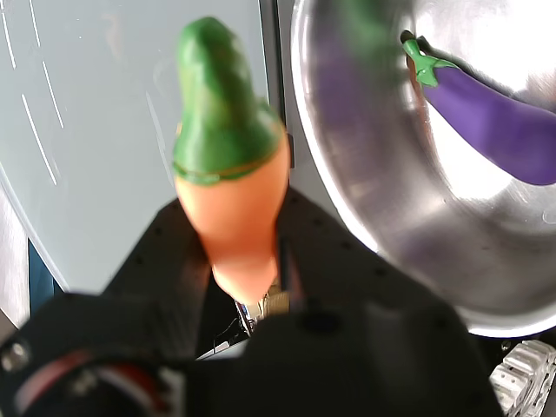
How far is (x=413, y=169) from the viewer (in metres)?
0.252

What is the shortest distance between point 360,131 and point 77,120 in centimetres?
31.5

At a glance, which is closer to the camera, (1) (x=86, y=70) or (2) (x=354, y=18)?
(2) (x=354, y=18)

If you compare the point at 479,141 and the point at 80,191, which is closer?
the point at 479,141

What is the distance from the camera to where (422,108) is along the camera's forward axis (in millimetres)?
242

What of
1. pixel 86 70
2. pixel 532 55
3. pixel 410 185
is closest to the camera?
pixel 532 55

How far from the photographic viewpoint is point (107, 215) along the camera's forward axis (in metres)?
0.458

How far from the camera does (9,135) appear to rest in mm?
337

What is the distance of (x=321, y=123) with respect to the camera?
241 mm

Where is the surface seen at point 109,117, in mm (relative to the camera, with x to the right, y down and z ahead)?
(-185, -109, 396)

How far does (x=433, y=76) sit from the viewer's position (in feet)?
0.696

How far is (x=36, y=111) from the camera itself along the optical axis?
1.117 feet

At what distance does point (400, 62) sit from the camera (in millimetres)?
238

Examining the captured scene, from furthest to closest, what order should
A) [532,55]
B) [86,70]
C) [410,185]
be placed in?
[86,70], [410,185], [532,55]

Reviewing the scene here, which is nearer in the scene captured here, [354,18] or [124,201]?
[354,18]

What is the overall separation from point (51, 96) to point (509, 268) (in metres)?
0.445

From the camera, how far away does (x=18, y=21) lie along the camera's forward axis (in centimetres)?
27.3

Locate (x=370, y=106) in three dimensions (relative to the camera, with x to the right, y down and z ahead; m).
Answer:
(0.071, -0.073, 0.247)

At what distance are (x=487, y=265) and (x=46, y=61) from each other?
0.438m

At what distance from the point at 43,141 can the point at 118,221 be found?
6.09 inches

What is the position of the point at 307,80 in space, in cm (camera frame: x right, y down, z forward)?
(2.4, -8.4, 22.8)

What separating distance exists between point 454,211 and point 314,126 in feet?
0.375

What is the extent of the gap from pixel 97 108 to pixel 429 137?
1.138ft
